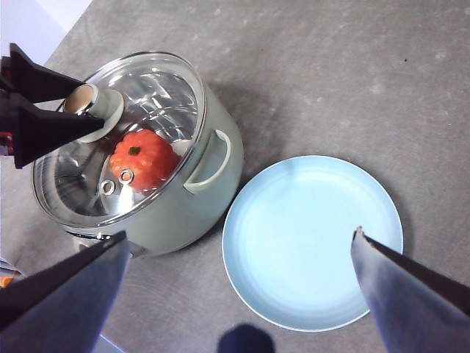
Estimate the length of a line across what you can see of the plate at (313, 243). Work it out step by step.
Real size ≈ 19.8 cm
Opposite edges: (265, 318), (354, 164)
Apparent size = √((354 - 265)² + (318 - 164)²) = 178 px
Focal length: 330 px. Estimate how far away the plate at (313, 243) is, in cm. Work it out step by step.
Distance = focal length · real size / apparent size = 330 · 19.8 / 178 = 36.7 cm
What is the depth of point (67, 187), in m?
0.41
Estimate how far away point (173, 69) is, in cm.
41.9
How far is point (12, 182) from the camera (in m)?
0.66
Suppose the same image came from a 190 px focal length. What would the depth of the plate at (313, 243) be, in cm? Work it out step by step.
Distance = focal length · real size / apparent size = 190 · 19.8 / 178 = 21.1 cm
